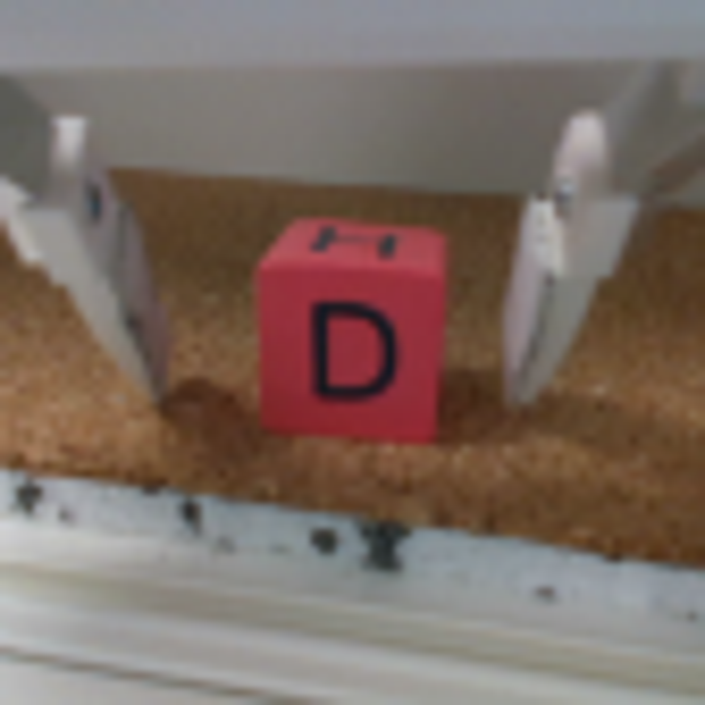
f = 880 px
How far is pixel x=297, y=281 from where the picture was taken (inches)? 6 in.
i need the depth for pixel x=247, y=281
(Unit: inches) 9 in.
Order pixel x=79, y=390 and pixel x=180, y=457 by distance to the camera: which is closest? Pixel x=180, y=457.
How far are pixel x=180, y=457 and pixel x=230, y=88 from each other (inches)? 11 in.
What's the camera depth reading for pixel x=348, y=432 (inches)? 7 in.
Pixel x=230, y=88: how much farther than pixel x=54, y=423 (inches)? 9 in.
